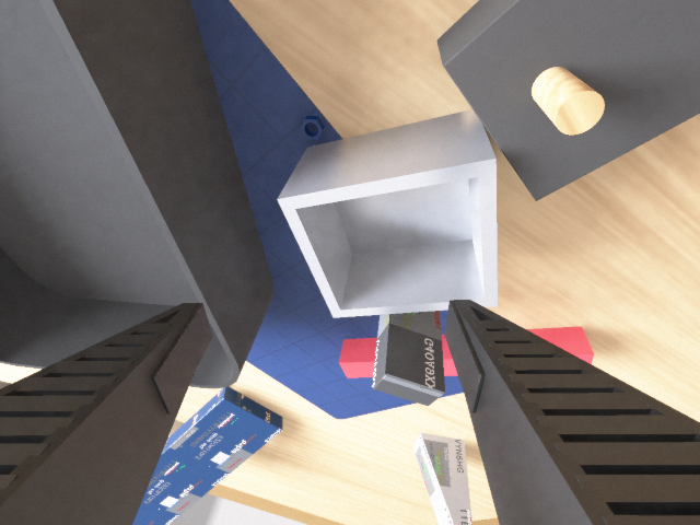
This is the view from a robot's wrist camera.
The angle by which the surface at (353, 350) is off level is 90 degrees.
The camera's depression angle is 47 degrees.
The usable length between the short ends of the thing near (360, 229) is 7.1 centimeters.
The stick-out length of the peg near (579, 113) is 2.5 centimeters.
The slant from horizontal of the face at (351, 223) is 0 degrees.
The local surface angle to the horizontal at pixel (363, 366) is 2 degrees.
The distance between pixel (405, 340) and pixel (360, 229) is 6.7 centimeters.
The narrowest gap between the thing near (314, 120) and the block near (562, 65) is 6.0 centimeters.
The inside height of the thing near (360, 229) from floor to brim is 4.5 centimeters.
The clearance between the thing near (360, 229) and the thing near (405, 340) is 1.0 centimeters.
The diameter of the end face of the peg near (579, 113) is 1.1 centimeters.
